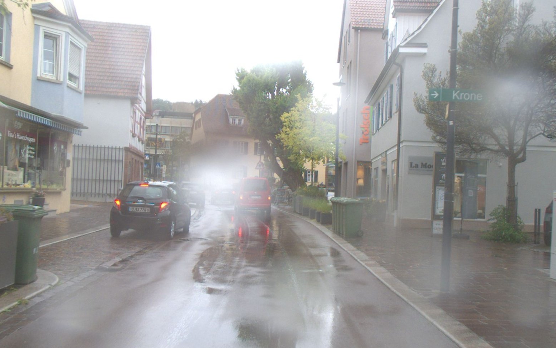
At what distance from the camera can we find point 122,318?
21.0ft

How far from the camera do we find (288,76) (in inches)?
1744

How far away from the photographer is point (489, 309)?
274 inches

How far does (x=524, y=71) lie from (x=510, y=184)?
148 inches

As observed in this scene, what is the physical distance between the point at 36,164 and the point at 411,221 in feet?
44.8

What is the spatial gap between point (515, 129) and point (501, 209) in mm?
2476

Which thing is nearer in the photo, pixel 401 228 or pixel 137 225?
pixel 137 225

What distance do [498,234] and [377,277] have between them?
967 centimetres

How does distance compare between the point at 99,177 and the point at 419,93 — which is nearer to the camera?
the point at 419,93

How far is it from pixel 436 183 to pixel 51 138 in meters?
14.7

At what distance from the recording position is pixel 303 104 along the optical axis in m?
30.5

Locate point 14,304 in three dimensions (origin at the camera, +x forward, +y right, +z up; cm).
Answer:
(713, -323, -152)

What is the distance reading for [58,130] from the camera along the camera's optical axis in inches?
825

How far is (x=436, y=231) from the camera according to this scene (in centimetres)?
1829

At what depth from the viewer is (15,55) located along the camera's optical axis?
17.4 metres

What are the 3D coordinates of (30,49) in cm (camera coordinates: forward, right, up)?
(1851, -783, 375)

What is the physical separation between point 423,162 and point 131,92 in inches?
744

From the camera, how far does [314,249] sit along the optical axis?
13880 millimetres

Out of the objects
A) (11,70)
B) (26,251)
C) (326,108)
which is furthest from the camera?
(326,108)

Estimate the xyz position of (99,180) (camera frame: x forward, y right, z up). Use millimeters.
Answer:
(32865, -10066, -328)

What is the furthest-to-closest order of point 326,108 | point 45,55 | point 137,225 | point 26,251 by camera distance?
1. point 326,108
2. point 45,55
3. point 137,225
4. point 26,251

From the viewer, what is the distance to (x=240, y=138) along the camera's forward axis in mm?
76623

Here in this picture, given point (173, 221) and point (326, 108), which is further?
point (326, 108)
